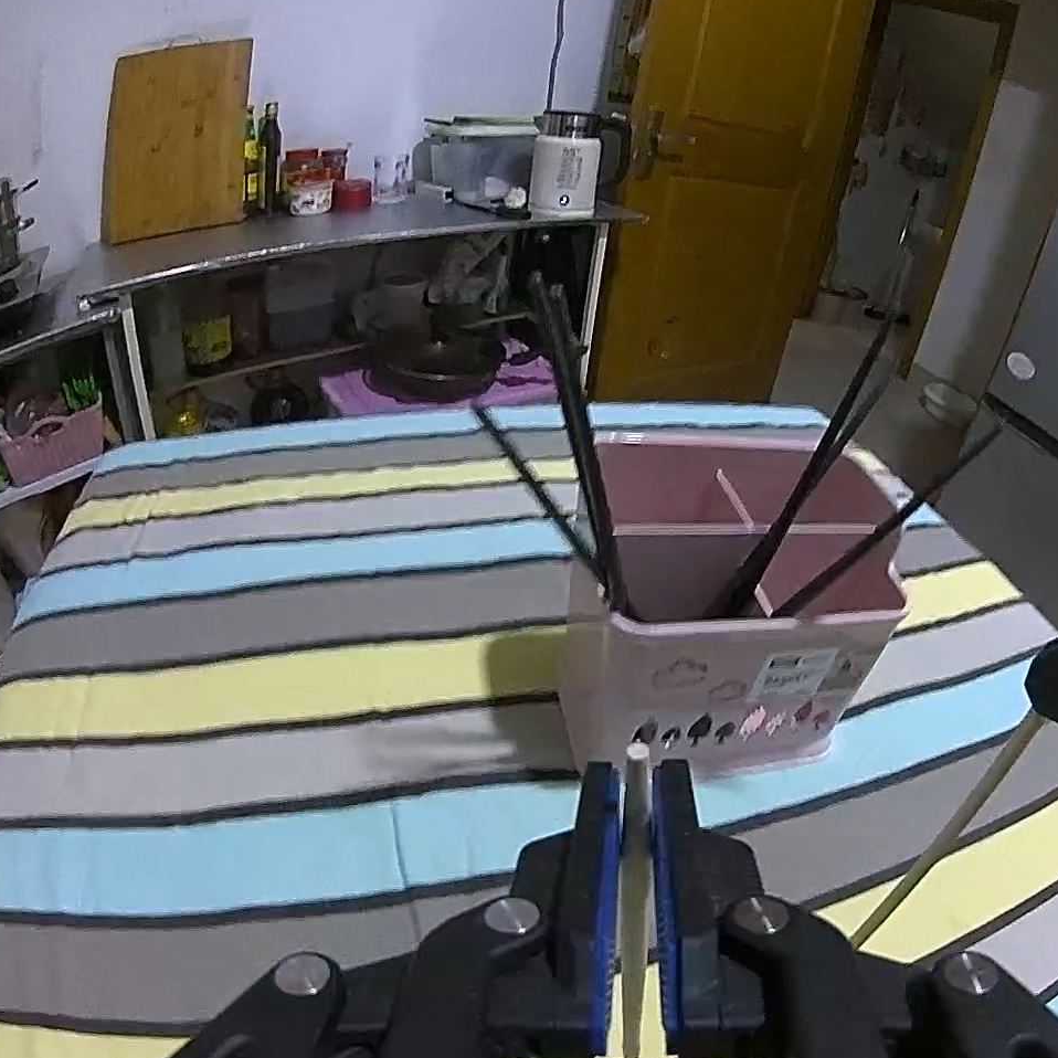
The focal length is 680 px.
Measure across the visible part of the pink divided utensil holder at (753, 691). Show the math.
True span ~ 16.9 cm
Edge pixels: (726, 770), (741, 438)
Apparent span = sqrt((741 - 726)**2 + (770 - 438)**2) = 332 px
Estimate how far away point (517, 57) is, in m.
1.297
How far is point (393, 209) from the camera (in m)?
1.212
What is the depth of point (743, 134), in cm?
148.0
